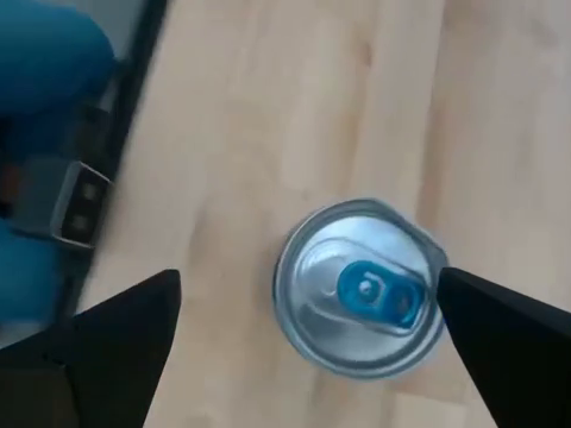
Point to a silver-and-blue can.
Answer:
(358,303)

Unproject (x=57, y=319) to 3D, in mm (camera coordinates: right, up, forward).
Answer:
(-134, -62, 221)

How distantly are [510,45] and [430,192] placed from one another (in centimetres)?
12.9

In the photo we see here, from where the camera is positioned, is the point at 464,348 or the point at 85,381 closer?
the point at 85,381

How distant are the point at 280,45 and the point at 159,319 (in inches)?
8.90

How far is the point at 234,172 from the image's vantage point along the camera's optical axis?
0.806 ft

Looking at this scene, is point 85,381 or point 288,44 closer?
point 85,381

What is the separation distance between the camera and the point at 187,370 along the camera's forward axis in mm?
221

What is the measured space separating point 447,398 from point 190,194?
19.8cm

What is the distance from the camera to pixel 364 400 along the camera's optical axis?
0.23 meters

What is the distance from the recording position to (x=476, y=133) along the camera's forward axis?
264 mm

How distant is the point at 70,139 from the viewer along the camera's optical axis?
8.16 inches

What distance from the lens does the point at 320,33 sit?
0.27m

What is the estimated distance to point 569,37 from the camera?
28.4 centimetres

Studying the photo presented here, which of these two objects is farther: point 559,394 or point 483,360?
point 483,360

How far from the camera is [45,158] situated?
18.7 cm

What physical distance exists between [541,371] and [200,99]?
0.23 m

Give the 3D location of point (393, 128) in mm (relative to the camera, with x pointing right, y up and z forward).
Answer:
(72, 57, 260)
